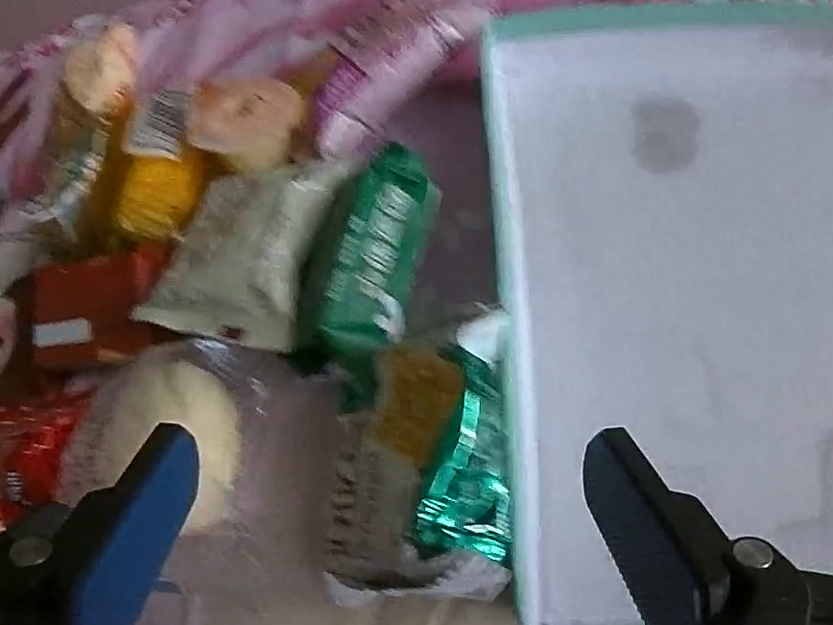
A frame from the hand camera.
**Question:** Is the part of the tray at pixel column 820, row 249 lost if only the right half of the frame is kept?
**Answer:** No

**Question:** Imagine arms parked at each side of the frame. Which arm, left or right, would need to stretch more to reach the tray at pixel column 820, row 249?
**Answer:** Left

